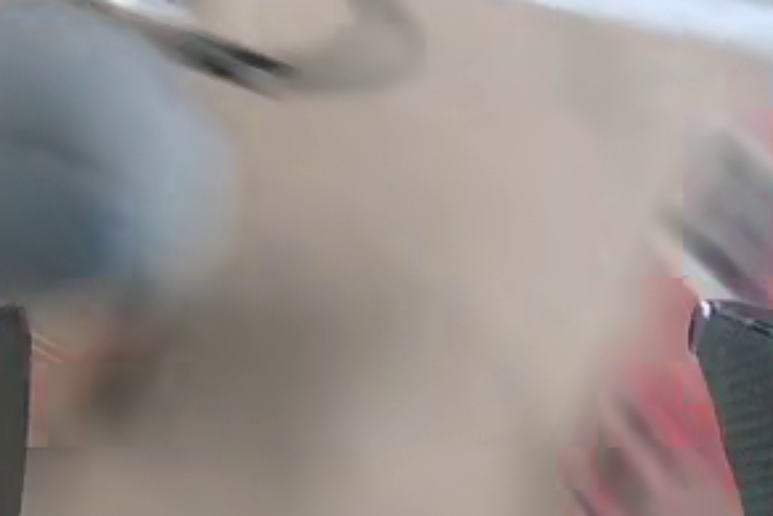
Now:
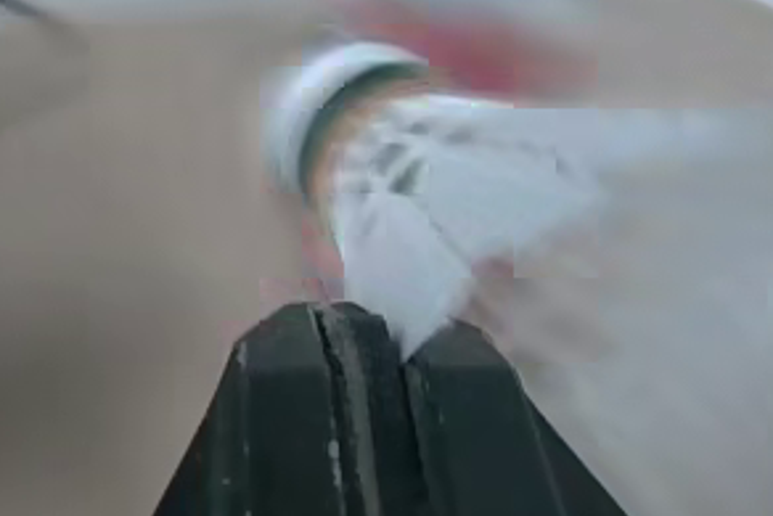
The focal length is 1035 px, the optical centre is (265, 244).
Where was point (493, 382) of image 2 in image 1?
on the gripper
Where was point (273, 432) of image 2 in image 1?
on the gripper
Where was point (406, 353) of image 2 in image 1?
on the gripper
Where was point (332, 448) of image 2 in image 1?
on the gripper
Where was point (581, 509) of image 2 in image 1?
on the gripper
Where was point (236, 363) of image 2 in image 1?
on the gripper
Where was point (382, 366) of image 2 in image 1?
on the gripper
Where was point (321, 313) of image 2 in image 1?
on the gripper
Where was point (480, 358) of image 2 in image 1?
on the gripper
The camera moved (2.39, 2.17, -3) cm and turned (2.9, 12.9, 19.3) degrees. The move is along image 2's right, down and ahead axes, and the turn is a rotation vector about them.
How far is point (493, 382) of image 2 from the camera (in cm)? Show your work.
In image 1: it moves with the camera, so can't triangulate
Depth by eye ≈ 7.5 cm
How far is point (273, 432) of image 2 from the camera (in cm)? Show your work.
In image 1: it moves with the camera, so can't triangulate
Depth by eye ≈ 6.9 cm
